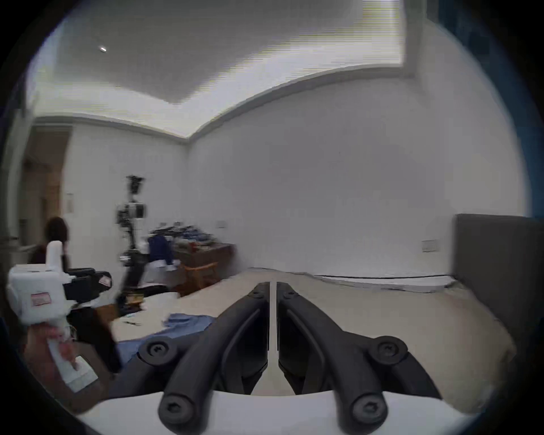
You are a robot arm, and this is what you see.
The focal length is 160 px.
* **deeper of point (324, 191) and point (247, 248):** point (247, 248)
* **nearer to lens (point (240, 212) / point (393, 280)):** point (393, 280)
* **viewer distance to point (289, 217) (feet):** 5.0
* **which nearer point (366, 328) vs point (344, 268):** point (366, 328)
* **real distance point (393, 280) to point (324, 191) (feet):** 3.2
